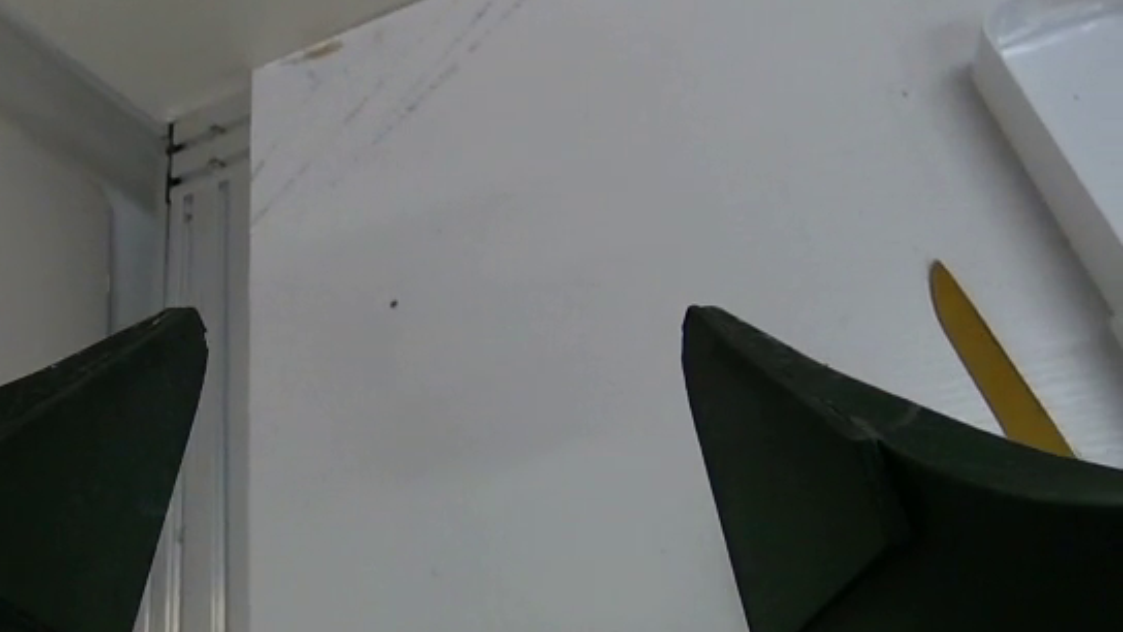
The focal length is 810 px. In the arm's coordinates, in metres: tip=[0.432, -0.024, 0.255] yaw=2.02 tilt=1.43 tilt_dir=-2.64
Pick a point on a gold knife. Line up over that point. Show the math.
Gold knife: pixel (1024, 420)
Spot straight below the gripper: (666, 540)
Error right in the image: about 0.144 m
Error up in the image: about 0.033 m
Image right, in the arm's axes = (cos(yaw), sin(yaw)) = (cos(2.02), sin(2.02)) = (-0.434, 0.901)
Image up, in the arm's axes = (-sin(yaw), cos(yaw)) = (-0.901, -0.434)
Move = error right * image right + error up * image up = 0.144 * (-0.434, 0.901) + 0.033 * (-0.901, -0.434) = (-0.092, 0.115) m
Goal = tip + move = (0.432, -0.024) + (-0.092, 0.115) = (0.340, 0.091) m
Distance to move = sqrt((-0.092)^2 + 0.115^2) = 0.147 m
Lined up already (within 0.02 m)? 0.147 >= 0.02, so no
